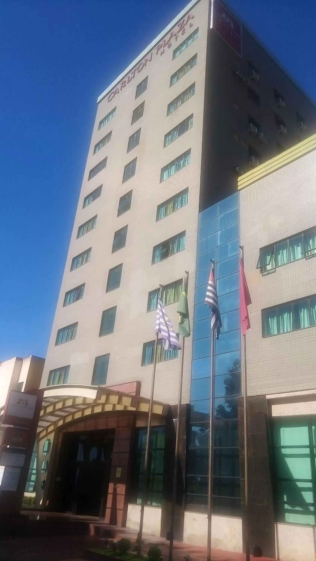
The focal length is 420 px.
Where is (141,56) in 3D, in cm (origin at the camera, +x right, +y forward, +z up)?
(-170, 4259, 2253)

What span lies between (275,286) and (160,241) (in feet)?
33.1

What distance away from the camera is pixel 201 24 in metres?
35.7

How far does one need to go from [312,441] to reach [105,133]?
1393 inches

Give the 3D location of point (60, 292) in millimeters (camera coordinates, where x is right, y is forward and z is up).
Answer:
(-8155, 35438, -993)

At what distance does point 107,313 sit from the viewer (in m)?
29.1

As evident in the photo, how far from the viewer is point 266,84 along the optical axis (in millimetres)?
38938

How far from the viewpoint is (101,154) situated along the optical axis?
40.9 m

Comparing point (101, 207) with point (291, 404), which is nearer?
point (291, 404)

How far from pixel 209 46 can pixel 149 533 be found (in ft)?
111

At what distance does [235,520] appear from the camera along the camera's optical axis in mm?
16500

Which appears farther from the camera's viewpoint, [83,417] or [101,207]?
[101,207]

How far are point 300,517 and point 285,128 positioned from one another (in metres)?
32.9

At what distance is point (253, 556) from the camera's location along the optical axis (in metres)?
14.8

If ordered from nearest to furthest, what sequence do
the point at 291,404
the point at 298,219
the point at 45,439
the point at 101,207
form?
1. the point at 291,404
2. the point at 298,219
3. the point at 45,439
4. the point at 101,207

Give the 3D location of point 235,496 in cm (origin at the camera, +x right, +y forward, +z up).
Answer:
(310, 1697, -867)

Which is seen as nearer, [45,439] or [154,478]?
[154,478]

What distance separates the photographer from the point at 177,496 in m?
18.9

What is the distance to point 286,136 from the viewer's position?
38.3m

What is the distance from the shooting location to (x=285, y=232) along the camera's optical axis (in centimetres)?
1997

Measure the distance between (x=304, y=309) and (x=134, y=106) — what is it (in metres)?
29.2

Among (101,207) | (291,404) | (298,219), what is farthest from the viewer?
(101,207)

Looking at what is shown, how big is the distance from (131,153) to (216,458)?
86.3ft
